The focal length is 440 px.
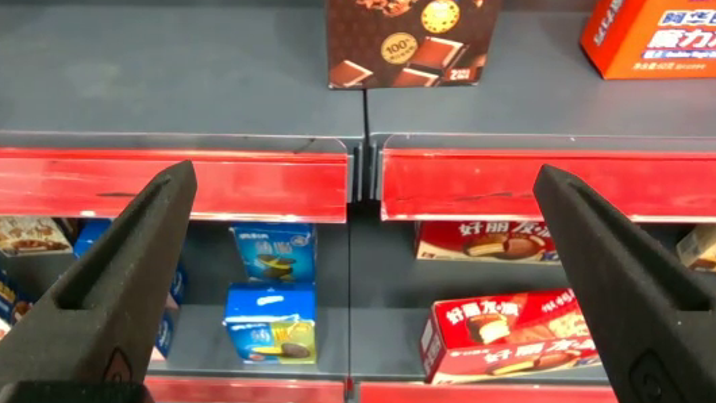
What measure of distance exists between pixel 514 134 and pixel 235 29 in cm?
20.1

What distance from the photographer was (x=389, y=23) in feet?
0.754

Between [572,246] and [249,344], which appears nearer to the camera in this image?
[572,246]

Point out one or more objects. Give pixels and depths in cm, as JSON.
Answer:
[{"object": "red price rail", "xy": [231, 180], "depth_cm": 24.1}]

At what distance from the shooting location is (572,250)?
0.110m

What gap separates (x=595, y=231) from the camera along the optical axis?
9.9 centimetres

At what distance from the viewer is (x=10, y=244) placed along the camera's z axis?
611 millimetres

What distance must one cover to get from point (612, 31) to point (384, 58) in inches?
5.23

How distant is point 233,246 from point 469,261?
0.347m

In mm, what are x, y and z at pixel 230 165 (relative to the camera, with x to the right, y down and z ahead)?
(-70, -19, 237)

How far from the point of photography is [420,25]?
0.231 metres

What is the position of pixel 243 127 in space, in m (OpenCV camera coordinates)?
(-0.064, -0.041, 0.243)

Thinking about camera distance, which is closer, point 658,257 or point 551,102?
point 658,257

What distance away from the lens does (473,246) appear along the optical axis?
2.090ft

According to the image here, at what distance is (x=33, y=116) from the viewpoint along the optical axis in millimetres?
247

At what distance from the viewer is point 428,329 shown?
1.700ft

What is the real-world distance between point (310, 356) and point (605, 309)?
1.590 feet

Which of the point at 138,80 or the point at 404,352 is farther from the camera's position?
the point at 404,352
